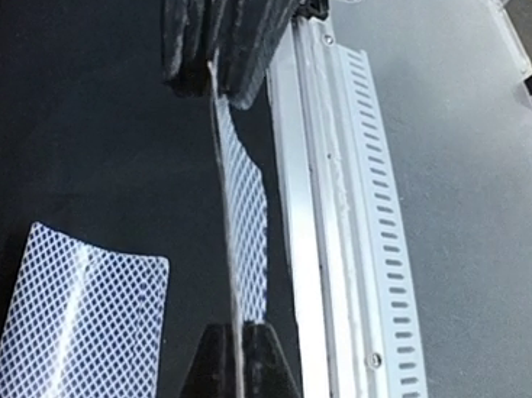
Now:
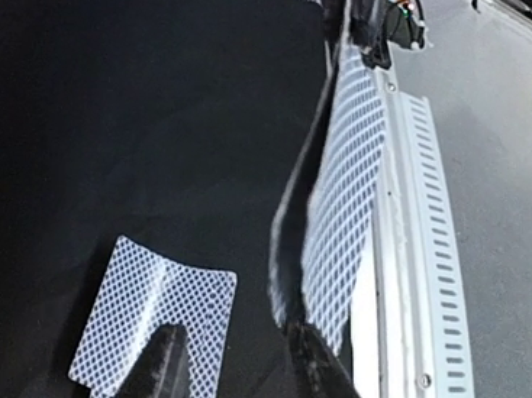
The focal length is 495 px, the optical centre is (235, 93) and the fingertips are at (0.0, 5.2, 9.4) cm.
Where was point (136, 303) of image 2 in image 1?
[58, 300]
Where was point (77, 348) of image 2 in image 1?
out of view
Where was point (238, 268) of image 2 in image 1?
[170, 253]
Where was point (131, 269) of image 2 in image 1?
[48, 261]
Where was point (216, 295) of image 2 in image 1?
[147, 286]
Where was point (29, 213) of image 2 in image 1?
out of view
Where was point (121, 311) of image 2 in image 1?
[40, 312]
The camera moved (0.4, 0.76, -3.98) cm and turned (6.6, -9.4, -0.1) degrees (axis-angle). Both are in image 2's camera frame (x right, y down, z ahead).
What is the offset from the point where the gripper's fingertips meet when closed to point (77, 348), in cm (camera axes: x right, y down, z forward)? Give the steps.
Match in image 1: out of view, so can't triangulate
Depth by eye: about 20.3 cm
Right of the camera: about -7.4 cm
Down from the camera: about 11.9 cm
From the fingertips = (right, down, depth) - fingertips = (-7.4, 11.9, 20.3) - (0.0, 5.2, 9.4) = (-7.4, 6.7, 10.9) cm
Between the fingers? no
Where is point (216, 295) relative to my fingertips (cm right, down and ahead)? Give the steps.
Match in image 1: (147, 286)
Lens distortion: significant, but it mostly cancels in the depth
Without the rotation = (147, 286) rotated by (-6.6, 9.4, 0.1) degrees = (226, 351)
Parallax in y = 351 - 295 = 56 px
Pixels from centre = 351 - 93 = 258 px
Depth = (focal length * move down - pixels from centre * move ahead) / parallax = (495 * 0.76 - 258 * (-3.98)) / 56 = (376.2 - (-1026.84)) / 56 = 1403.04 / 56 = 25.1 cm
Right of the camera: about -1.0 cm
Down from the camera: about 10.9 cm
From the fingertips = (right, down, depth) - fingertips = (-1.0, 10.9, 25.1) - (0.0, 5.2, 9.4) = (-1.0, 5.7, 15.7) cm
Between the fingers? no
